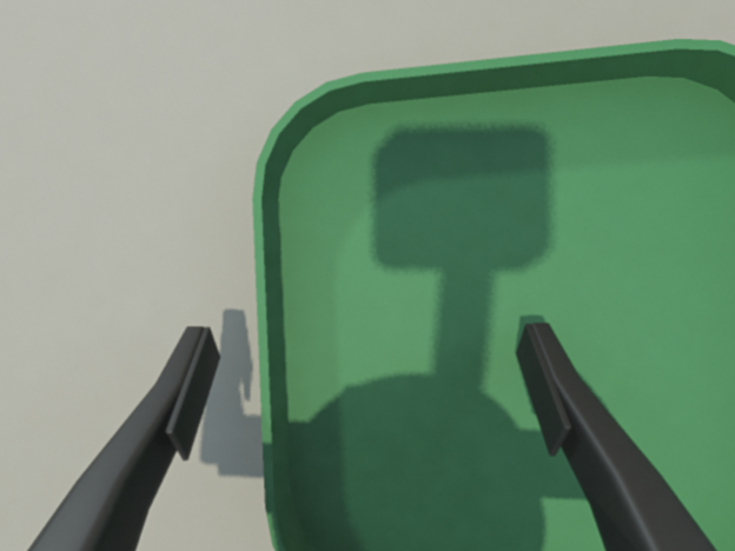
Quick sanity check: the tray located at x=478, y=249 more than 20 cm out from the camera? Yes or no? no
How far is it from pixel x=723, y=214 over to the tray located at x=478, y=249? In cm, please. A rough figure will do. 7 cm
Let me know whether pixel x=329, y=0 is farther from the camera than 26 cm. Yes or no? no
how far away is pixel x=359, y=287 from the camera in this shot
In cm, please. A rough figure will do. 13 cm
Depth estimate for pixel x=322, y=180, please. In cm, please. A rough figure will do. 14 cm
Determine whether pixel x=192, y=236 is positioned at a distance of less than 6 cm from the camera. Yes or no? no
Is pixel x=86, y=303 more in the foreground than pixel x=580, y=264? Yes or no? no
From this vantage point, how far off is pixel x=723, y=214? In cm, please. A rough figure will do. 12 cm
